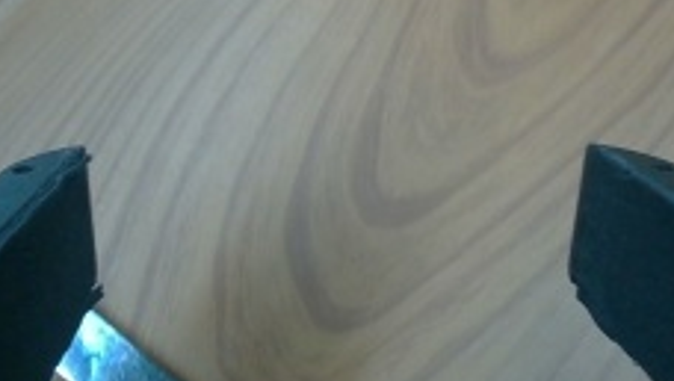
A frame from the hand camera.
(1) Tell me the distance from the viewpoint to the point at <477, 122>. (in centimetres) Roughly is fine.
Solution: I'd say 16 cm.
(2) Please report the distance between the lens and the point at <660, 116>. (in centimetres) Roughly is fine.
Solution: Its depth is about 17 cm.
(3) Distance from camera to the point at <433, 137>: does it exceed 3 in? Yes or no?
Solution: yes
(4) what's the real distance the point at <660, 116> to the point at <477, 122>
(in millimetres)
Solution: Straight line: 47 mm.
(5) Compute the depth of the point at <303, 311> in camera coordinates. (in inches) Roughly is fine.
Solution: About 6 in from the camera.
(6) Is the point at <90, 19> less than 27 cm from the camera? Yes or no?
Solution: yes
